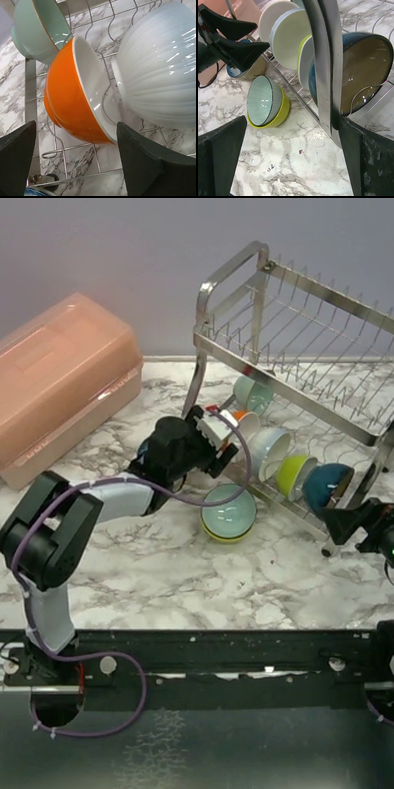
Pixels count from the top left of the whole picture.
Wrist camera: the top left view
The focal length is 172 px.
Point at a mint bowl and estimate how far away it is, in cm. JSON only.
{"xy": [36, 28], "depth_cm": 19.7}
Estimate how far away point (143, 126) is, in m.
0.244
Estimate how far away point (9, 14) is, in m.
0.280
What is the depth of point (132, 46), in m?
0.141
